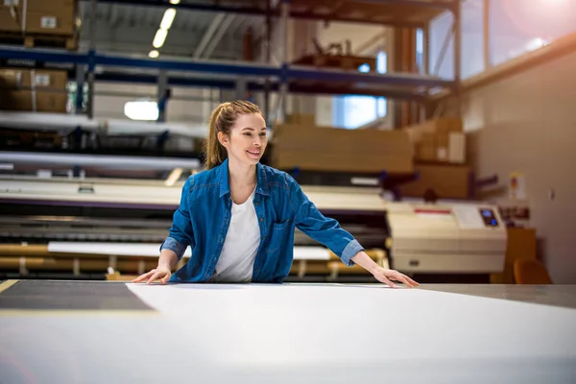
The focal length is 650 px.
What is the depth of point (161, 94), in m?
4.95
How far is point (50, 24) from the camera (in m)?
4.50
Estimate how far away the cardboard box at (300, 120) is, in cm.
494.5
